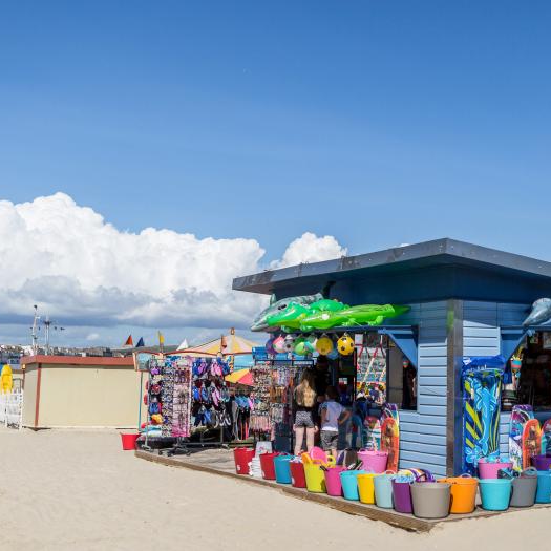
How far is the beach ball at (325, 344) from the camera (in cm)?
1303.1
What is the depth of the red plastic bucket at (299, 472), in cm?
1152.3
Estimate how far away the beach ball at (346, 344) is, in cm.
1256.2
